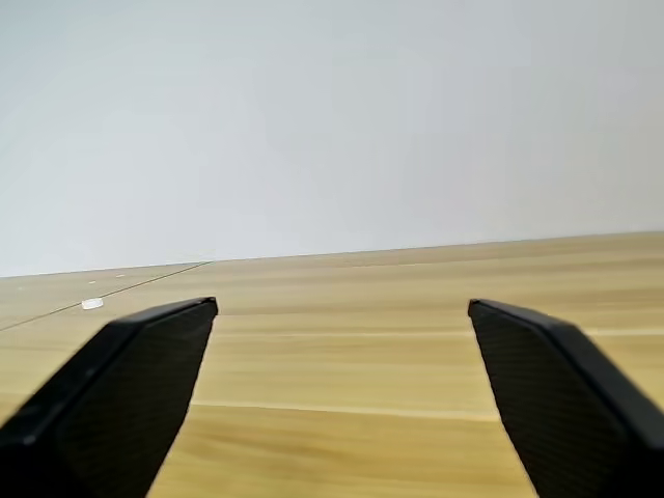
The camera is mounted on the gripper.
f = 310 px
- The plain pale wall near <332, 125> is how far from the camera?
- 22.8 inches
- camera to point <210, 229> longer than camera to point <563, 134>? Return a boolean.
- True
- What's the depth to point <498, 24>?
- 19.4 inches
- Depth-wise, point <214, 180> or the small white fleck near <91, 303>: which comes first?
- The small white fleck near <91, 303>
